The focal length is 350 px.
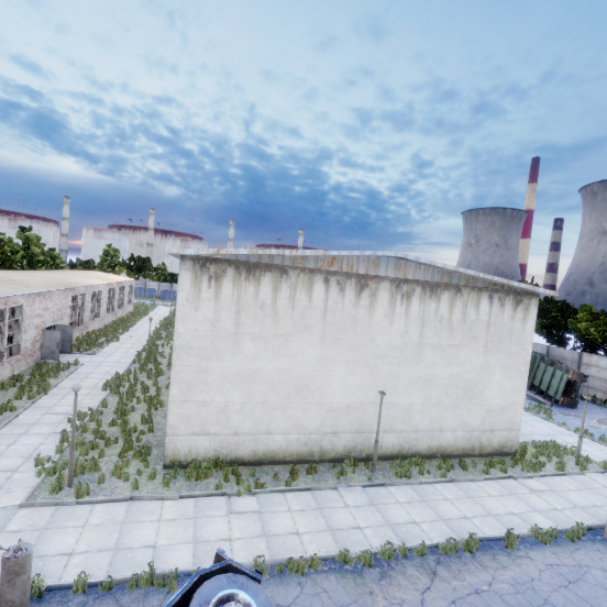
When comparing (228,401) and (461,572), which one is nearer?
(461,572)

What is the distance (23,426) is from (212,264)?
1134 centimetres

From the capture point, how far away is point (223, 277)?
1297 centimetres

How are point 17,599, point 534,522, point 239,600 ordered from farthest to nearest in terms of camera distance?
1. point 534,522
2. point 17,599
3. point 239,600

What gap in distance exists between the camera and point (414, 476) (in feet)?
47.7

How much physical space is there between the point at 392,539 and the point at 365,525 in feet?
4.72

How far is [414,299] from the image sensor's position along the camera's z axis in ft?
50.1

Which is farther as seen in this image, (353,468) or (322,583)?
(353,468)

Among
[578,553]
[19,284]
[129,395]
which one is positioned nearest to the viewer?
[578,553]

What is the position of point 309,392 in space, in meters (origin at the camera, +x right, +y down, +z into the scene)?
(0.23, 3.60, 14.32)

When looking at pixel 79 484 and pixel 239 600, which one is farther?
pixel 79 484

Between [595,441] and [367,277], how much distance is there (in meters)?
17.7

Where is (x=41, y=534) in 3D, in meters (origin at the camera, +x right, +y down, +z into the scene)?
(-7.05, 6.22, 9.30)

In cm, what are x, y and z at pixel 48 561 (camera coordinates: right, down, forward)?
(-627, 635, 853)

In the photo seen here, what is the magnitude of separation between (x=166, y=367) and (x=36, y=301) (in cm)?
957

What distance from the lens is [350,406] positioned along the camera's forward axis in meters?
14.9

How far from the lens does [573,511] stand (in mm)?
13358

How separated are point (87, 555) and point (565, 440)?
921 inches

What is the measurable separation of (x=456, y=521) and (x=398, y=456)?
394cm

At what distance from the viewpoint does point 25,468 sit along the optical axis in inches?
474

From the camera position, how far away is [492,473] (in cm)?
1558

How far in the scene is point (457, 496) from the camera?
13483 mm

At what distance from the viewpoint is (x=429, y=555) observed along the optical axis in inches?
404
